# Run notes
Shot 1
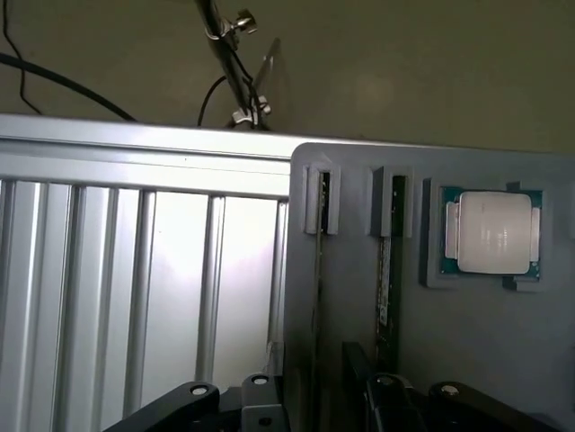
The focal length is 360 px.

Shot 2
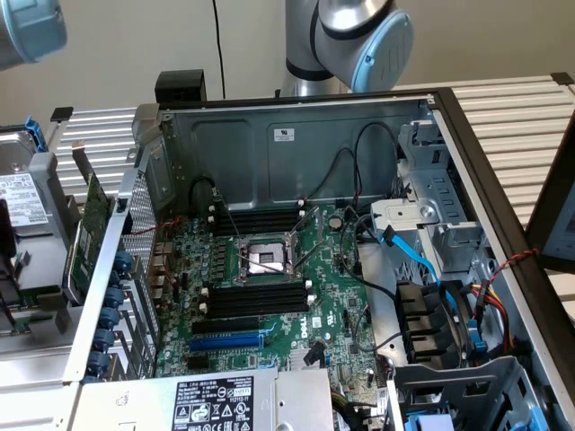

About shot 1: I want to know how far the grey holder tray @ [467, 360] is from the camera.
19.3 cm
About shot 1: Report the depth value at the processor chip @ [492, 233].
18.2 cm
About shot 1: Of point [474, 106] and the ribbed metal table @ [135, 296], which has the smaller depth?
The ribbed metal table @ [135, 296]
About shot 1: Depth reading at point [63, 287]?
19.8 cm
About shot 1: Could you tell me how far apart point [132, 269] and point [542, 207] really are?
22.6 cm
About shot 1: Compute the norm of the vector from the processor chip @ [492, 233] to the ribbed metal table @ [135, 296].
19.7 cm
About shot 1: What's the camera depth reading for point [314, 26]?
107.0 cm
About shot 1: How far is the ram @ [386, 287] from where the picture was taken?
18.5 cm
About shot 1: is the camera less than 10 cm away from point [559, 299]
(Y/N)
N
